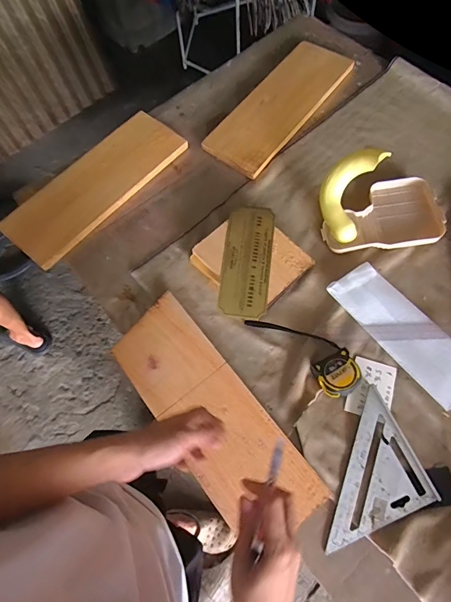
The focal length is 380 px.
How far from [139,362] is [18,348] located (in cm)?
105.6

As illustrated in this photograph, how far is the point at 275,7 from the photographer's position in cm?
150.1

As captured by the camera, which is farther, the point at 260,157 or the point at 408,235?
the point at 260,157

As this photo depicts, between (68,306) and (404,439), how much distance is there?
134.3cm

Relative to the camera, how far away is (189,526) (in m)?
1.162

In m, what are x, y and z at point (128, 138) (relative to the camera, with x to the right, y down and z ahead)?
(-0.214, -0.360, 0.834)

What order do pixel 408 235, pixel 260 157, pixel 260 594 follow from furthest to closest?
1. pixel 260 157
2. pixel 408 235
3. pixel 260 594

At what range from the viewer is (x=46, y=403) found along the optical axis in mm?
1399

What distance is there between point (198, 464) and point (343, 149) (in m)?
0.696

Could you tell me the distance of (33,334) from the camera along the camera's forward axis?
1407mm

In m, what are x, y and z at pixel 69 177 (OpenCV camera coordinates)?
(-0.333, -0.264, 0.804)

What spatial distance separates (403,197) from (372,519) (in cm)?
59.0

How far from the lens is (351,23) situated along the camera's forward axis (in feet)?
5.714

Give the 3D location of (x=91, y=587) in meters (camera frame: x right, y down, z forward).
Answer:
(-0.111, 0.239, 0.314)

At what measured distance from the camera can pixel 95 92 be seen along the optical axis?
6.600 feet

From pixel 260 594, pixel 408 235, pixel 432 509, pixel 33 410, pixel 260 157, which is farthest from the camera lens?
pixel 33 410

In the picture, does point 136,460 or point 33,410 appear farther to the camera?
point 33,410

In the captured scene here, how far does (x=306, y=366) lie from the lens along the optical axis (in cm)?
64.1

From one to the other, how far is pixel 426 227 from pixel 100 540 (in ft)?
2.388

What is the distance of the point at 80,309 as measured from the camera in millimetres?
1539

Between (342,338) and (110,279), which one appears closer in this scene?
(342,338)

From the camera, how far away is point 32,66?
5.630 feet

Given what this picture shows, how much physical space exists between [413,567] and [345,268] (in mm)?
473
